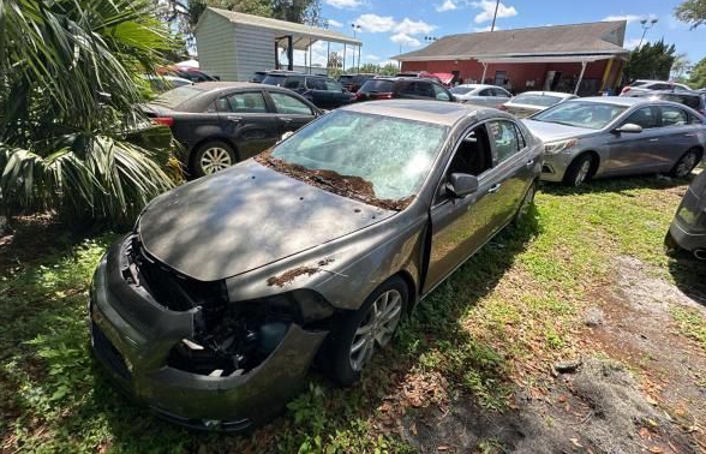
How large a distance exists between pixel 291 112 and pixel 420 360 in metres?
4.66

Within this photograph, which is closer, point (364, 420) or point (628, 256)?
point (364, 420)

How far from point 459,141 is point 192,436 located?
8.13 ft

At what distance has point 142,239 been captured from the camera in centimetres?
205

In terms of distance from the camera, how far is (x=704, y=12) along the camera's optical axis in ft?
101

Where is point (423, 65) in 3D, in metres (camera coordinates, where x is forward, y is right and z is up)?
(35.93, 6.56, 15.17)

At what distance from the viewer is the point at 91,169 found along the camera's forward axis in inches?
114

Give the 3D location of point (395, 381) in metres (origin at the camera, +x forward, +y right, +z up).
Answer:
(2.42, 0.26, -0.97)

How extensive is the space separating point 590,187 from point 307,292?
21.2 ft

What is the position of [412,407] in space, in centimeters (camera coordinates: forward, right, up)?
(227, 35, -106)

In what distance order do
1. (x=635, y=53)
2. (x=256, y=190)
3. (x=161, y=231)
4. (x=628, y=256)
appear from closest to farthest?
(x=161, y=231) → (x=256, y=190) → (x=628, y=256) → (x=635, y=53)

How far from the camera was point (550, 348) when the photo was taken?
2913 millimetres

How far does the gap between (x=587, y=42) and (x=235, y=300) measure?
31.4m

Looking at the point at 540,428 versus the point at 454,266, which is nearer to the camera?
the point at 540,428

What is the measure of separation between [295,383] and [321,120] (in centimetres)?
229

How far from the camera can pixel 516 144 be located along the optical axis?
4022 mm

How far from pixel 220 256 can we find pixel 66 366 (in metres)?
1.21

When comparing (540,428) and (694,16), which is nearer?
(540,428)

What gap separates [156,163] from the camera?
3591 millimetres

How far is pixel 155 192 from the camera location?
3325mm

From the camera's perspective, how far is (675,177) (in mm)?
7910

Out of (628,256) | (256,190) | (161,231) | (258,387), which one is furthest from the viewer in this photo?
(628,256)

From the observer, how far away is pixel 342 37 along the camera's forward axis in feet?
63.1
